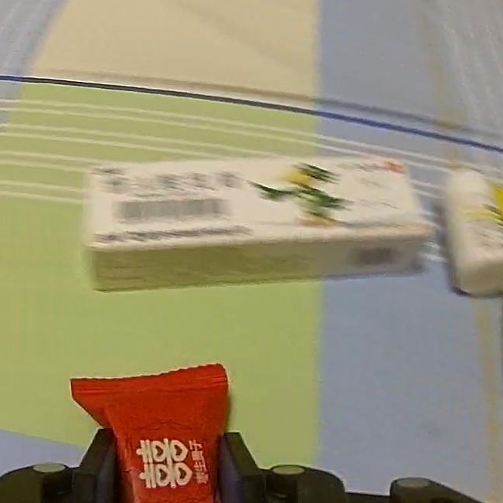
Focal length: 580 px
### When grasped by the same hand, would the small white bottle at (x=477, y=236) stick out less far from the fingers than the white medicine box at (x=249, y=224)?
Yes

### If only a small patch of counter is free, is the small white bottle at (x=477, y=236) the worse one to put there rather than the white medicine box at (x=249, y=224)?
No

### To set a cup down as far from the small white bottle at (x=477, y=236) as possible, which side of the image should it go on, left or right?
Left

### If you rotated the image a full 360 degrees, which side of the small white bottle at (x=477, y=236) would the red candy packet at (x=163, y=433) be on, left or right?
Left

